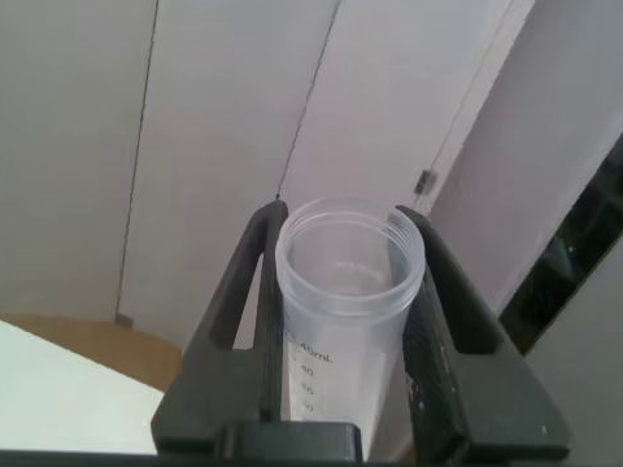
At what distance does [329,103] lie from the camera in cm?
90.7

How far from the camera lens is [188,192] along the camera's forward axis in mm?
1127

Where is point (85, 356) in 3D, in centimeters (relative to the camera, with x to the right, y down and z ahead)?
(-67.6, 36.6, 123.0)

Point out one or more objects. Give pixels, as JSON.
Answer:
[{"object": "clear graduated test tube", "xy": [347, 299]}]

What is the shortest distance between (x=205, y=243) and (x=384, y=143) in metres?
0.62

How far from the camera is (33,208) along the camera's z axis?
111.9 cm

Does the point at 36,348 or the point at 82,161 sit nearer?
the point at 36,348

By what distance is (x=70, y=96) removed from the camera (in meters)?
1.00

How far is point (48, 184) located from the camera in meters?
1.10

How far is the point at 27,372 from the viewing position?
371 mm

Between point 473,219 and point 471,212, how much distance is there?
17 millimetres

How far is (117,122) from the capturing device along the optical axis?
1.05m

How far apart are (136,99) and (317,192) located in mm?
513

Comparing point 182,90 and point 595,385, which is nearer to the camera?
point 182,90

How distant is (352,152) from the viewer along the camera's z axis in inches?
33.38

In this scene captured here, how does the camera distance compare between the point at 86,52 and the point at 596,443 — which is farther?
the point at 596,443

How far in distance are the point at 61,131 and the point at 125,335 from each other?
652mm

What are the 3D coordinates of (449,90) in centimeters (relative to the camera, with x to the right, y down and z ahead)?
(21.6, -22.4, 66.5)
